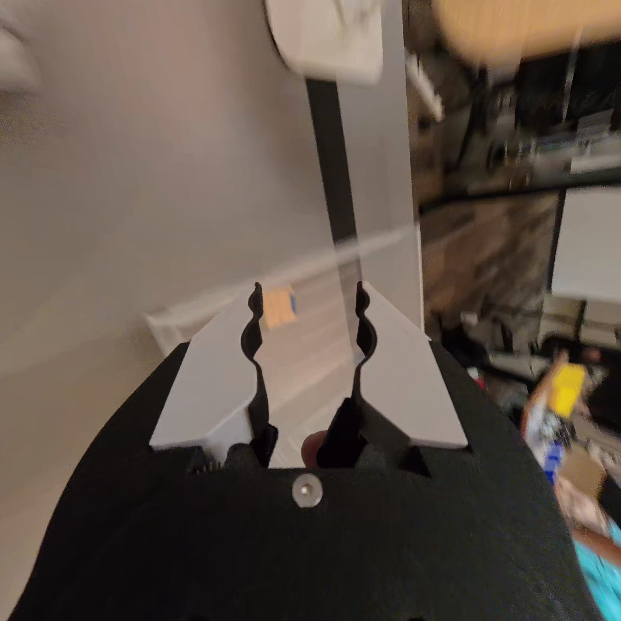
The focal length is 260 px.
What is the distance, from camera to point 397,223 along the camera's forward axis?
0.44m

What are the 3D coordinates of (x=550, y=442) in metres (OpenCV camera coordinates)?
(1.772, 0.973, 1.919)

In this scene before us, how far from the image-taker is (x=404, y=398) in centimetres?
7.2

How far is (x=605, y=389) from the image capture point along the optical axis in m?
1.99

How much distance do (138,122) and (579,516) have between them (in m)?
4.27

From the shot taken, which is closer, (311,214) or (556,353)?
(311,214)

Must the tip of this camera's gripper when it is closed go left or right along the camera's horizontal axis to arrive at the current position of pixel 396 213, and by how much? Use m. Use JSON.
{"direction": "right", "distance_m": 0.142}

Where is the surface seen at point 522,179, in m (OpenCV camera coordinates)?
(1.999, -1.242, 2.461)

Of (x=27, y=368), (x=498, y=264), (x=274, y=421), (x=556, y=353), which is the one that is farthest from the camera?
(x=498, y=264)

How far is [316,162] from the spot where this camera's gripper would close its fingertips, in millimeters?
241

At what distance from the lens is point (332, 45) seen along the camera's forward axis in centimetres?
29.8

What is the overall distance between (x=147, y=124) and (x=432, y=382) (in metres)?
0.29

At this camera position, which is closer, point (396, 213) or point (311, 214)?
point (311, 214)

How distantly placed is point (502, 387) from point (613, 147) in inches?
84.08

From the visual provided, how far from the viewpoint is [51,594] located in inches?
1.60

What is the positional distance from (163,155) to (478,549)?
0.30m

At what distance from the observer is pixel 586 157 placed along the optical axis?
7.936ft

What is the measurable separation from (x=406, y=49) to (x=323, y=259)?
5.478 feet

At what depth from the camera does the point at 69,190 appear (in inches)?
8.00

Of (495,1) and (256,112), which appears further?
(256,112)

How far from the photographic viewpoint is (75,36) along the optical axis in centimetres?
18.7

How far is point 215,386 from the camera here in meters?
0.07

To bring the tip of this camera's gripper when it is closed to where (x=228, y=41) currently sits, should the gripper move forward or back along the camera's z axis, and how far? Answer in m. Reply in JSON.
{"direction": "forward", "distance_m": 0.089}

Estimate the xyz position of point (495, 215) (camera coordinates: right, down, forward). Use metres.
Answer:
(1.654, -0.851, 2.336)

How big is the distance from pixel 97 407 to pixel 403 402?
0.958 feet

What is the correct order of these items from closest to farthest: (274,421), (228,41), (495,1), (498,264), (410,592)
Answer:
(410,592) → (495,1) → (228,41) → (274,421) → (498,264)

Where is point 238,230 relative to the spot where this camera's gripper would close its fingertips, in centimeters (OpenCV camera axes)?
(-8.0, -7.3, 13.4)
